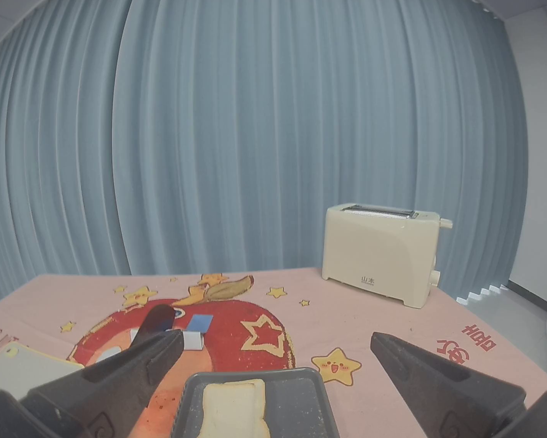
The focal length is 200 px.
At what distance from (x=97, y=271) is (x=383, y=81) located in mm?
1931

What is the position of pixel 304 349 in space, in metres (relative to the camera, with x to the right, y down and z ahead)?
(0.042, 0.180, 0.240)

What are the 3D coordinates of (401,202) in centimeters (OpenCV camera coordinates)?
(72.0, -10.4, 101.4)

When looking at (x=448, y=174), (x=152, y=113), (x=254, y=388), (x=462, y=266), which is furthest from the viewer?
(x=462, y=266)

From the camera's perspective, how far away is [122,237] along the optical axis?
3.036 feet

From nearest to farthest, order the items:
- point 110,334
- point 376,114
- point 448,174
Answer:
point 110,334, point 376,114, point 448,174

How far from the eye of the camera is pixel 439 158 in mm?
966

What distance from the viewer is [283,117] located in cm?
88.3

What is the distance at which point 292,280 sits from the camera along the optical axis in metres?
0.44

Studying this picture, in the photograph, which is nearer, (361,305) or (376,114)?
(361,305)

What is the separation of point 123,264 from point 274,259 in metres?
0.84

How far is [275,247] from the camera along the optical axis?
1.00 metres

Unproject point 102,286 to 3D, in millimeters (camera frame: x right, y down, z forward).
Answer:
(-449, 166, 409)

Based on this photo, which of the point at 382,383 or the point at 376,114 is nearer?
the point at 382,383

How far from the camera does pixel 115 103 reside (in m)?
0.76

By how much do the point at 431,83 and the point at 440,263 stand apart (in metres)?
1.17

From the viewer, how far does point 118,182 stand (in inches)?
33.16

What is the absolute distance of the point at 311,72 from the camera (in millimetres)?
845

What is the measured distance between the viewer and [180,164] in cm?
89.5

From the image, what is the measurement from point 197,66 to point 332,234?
98.6cm

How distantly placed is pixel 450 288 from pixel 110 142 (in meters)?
2.42

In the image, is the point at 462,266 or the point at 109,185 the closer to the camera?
the point at 109,185

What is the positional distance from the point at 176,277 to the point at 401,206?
3.739 feet
